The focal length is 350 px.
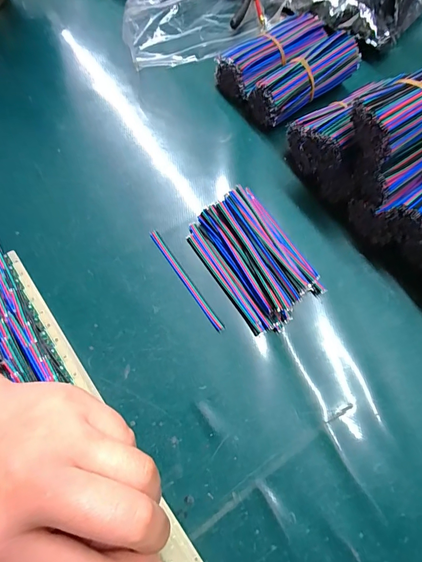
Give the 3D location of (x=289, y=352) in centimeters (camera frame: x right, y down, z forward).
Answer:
(5.8, 5.3, 25.3)

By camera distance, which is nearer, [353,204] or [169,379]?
[169,379]

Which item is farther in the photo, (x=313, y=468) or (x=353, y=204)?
(x=353, y=204)

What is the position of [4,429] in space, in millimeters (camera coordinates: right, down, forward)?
(-86, 62, 148)

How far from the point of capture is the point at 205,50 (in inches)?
13.55

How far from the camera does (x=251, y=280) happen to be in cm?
26.0

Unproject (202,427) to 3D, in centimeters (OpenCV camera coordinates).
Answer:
(-0.5, 10.1, 23.7)

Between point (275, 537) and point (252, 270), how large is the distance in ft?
0.58

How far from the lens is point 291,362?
0.824ft

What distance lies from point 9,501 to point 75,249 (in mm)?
188

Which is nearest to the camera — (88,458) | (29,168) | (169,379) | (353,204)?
(88,458)

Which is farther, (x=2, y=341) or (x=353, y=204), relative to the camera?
(x=353, y=204)

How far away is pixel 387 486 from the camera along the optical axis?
224 millimetres

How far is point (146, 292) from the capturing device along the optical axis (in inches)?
10.59

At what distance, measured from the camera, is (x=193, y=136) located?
409 millimetres

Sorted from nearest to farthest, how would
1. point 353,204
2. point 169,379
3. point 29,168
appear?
point 169,379, point 353,204, point 29,168

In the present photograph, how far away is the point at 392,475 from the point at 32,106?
0.42m

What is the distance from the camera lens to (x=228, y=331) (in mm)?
258

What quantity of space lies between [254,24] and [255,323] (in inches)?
12.43

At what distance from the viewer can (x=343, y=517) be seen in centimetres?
21.9

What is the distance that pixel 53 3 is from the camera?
1.318ft

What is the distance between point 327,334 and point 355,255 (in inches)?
2.87

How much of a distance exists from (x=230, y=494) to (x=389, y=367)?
0.14m
